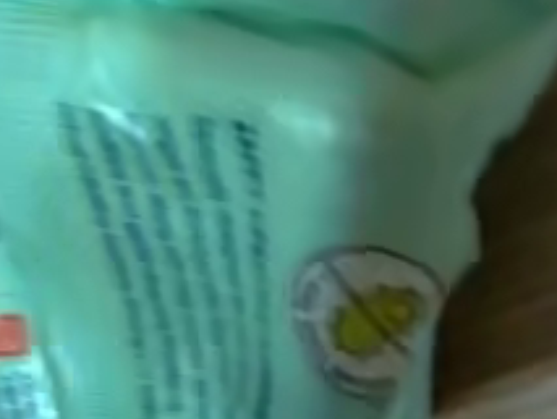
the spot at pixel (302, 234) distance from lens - 84 millimetres
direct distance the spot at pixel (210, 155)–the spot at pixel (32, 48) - 21 millimetres
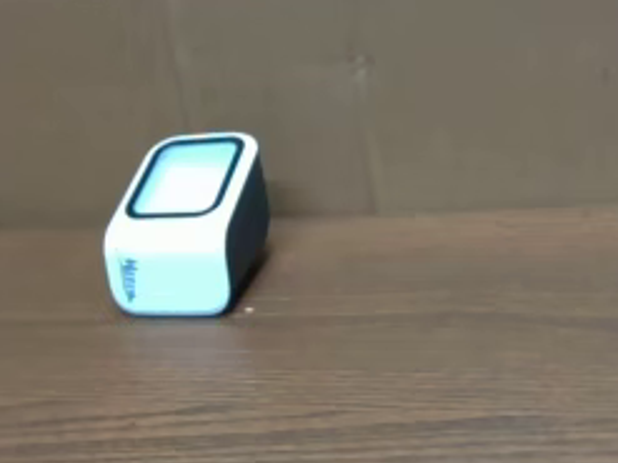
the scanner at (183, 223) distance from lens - 531 millimetres
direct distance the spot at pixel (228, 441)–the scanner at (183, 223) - 167 millimetres
